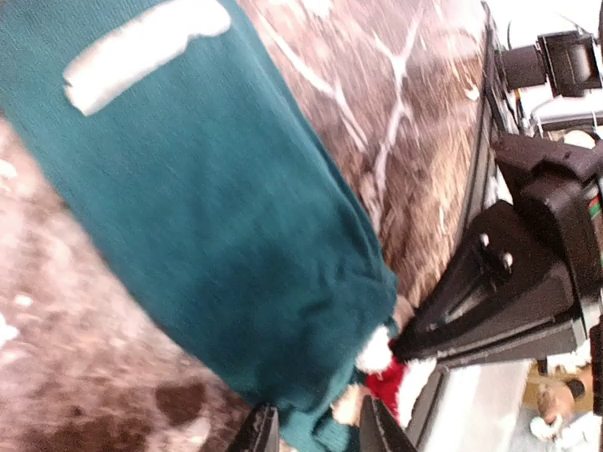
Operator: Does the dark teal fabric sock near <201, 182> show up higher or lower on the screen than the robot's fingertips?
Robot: higher
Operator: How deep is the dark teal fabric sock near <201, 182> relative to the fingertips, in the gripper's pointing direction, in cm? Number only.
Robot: 2.2
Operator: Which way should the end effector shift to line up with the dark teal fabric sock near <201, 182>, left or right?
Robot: left
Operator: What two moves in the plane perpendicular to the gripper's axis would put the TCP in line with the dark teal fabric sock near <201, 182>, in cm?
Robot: left 3.1; up 6.1
